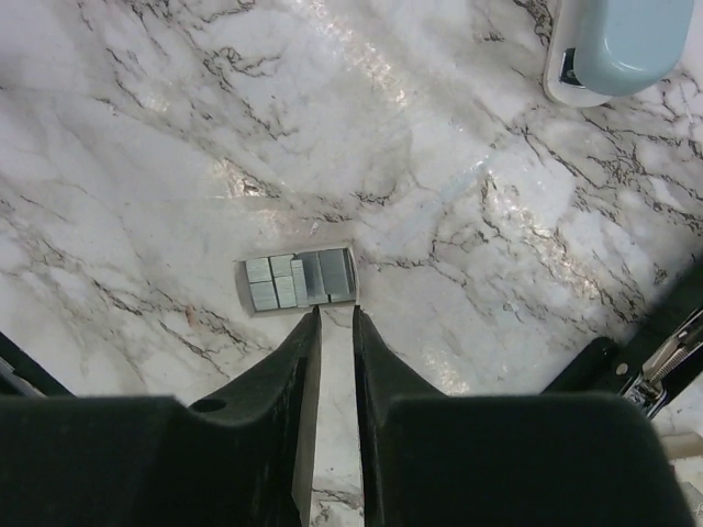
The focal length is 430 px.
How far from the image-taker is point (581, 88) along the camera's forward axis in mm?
172

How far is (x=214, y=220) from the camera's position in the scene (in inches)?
8.34

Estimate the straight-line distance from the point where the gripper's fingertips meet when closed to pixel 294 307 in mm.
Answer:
71

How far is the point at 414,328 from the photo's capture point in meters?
0.216

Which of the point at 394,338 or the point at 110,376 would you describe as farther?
the point at 110,376

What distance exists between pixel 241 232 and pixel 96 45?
0.351ft

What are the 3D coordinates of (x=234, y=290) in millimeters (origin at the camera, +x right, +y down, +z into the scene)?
(-61, 13, 220)

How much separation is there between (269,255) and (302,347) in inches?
4.42

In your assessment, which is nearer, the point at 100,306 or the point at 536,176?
the point at 536,176

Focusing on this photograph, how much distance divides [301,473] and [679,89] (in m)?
0.207

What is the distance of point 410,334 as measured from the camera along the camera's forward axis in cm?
21.7

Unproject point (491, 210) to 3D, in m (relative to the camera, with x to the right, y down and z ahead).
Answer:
(0.063, -0.025, 0.198)

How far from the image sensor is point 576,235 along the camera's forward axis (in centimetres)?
19.7

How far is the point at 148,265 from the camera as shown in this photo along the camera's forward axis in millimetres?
222

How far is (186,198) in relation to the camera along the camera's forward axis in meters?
0.210

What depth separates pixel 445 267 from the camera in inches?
8.14

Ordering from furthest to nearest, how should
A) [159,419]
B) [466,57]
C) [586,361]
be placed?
1. [586,361]
2. [466,57]
3. [159,419]

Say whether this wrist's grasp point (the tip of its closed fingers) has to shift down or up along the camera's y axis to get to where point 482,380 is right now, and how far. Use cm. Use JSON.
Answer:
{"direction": "down", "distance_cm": 3.9}

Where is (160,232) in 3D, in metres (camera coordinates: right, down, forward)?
(-0.097, -0.017, 0.216)

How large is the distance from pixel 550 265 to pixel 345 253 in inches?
3.80

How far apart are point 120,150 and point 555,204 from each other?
0.679 feet

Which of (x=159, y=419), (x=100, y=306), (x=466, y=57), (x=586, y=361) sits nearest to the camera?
(x=159, y=419)

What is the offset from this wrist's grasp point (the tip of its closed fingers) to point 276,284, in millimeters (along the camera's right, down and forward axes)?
(-32, -10, 61)

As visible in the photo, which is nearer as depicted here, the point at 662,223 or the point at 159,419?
the point at 159,419

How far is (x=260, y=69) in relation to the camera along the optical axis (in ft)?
0.629

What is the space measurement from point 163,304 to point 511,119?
0.193 metres

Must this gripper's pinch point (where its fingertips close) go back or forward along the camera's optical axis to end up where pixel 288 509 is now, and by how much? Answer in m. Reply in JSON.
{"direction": "back", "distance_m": 0.074}
